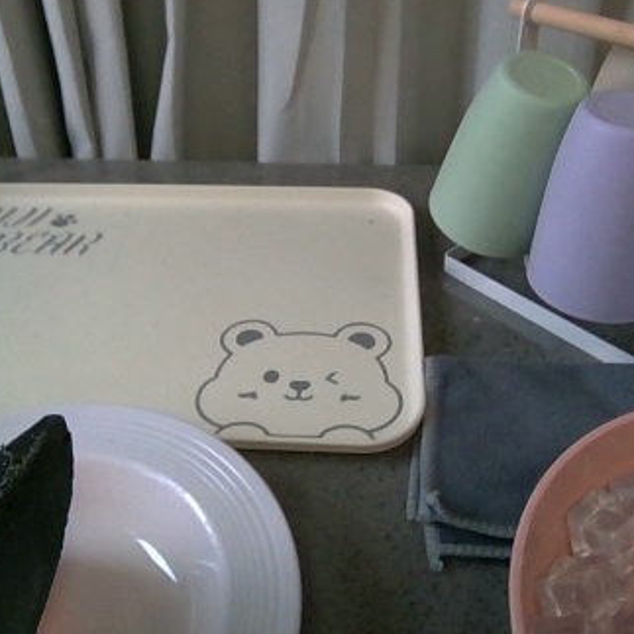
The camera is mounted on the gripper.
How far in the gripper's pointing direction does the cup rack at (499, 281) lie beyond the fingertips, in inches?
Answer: 14.6 inches.
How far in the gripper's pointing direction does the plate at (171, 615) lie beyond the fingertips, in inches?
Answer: 5.2 inches.
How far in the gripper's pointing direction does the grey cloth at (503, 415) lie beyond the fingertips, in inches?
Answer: 9.5 inches.
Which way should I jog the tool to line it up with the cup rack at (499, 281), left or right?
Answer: Right.
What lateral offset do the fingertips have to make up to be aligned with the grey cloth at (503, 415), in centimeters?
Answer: Right 8.1 centimeters.
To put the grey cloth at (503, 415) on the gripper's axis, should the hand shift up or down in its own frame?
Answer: Down.
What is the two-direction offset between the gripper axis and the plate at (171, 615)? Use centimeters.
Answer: Left 7.5 centimeters, down 21.8 centimeters.
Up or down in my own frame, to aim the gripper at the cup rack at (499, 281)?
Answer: Down.
